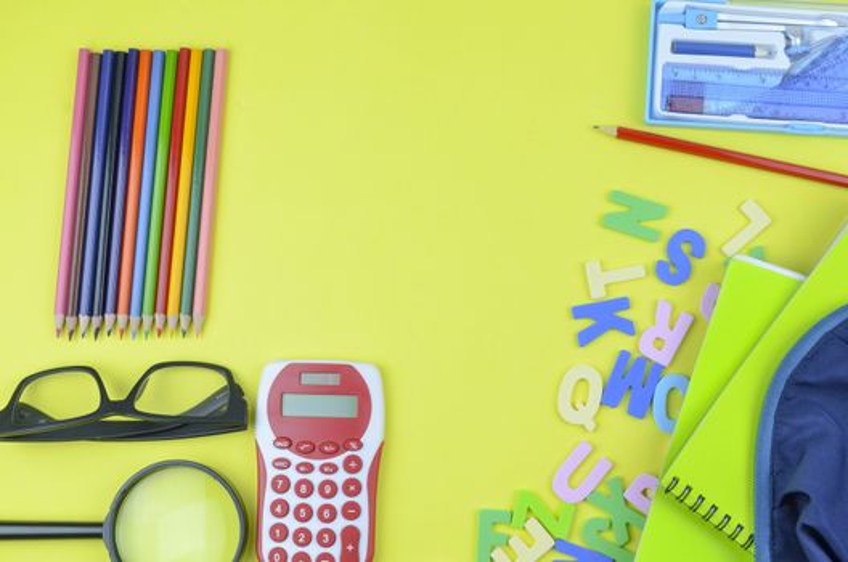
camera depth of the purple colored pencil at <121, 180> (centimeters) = 85
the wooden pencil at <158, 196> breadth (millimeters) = 8
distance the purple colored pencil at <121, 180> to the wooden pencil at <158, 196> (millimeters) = 25
